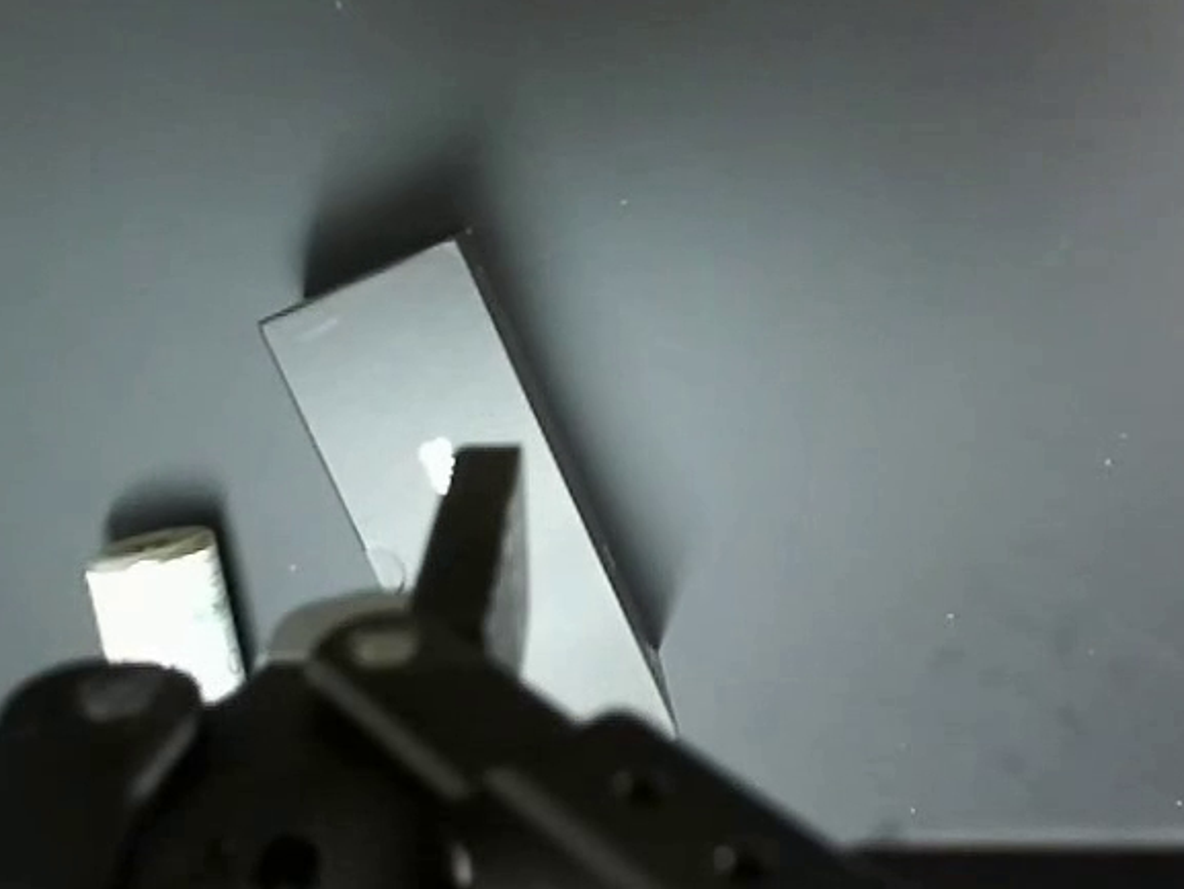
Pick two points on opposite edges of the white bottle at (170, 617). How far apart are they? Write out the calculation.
Physical span ≈ 5.0 cm
Edges: (98, 634), (230, 604)
Span in pixels = √((230 - 98)² + (634 - 604)²) = 135 px
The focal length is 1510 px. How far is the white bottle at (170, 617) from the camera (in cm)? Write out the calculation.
Depth = focal length × physical span / span in pixels = 1510 × 5.0 / 135 = 55.9 cm
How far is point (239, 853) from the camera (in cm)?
11.1
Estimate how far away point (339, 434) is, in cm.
52.9
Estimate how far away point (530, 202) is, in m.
0.628
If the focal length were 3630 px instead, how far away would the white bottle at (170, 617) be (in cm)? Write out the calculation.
Depth = focal length × physical span / span in pixels = 3630 × 5.0 / 135 = 134.4 cm
